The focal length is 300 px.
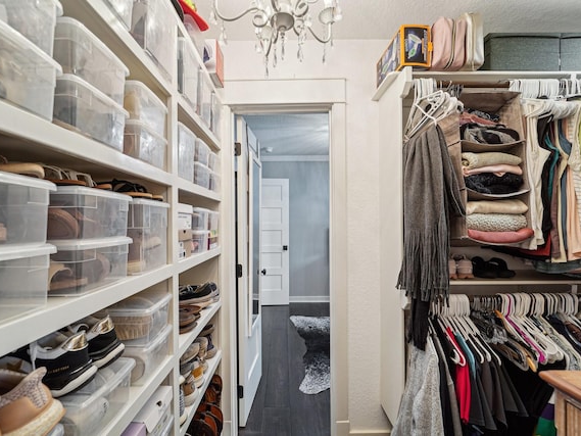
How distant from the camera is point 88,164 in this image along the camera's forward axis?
815mm

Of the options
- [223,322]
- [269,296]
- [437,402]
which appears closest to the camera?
[437,402]

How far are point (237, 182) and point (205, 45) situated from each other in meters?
0.82

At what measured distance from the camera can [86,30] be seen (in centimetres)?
63

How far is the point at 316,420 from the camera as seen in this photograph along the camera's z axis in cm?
215

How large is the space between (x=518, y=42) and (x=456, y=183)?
94 cm

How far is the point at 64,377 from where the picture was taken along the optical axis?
1.93ft

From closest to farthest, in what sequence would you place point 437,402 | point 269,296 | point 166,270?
point 166,270, point 437,402, point 269,296

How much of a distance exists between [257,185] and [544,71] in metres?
2.04

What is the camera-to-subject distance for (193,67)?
4.23ft

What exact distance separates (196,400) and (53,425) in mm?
922

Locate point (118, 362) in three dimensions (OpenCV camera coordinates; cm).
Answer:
(-47, 39, 80)

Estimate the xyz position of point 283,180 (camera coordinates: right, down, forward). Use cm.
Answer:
(-13, -63, 498)

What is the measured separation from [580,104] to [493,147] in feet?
1.44

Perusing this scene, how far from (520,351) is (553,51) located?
1569 millimetres

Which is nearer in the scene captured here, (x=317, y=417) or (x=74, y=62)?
(x=74, y=62)

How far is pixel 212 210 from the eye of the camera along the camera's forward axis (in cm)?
182

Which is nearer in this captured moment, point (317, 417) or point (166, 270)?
point (166, 270)

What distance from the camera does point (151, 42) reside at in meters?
0.90

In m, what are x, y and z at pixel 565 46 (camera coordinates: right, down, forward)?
(1.47, -0.92, 1.66)

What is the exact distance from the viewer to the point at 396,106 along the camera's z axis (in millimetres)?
1610

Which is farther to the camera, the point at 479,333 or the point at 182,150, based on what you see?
the point at 479,333

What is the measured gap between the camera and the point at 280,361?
300 cm
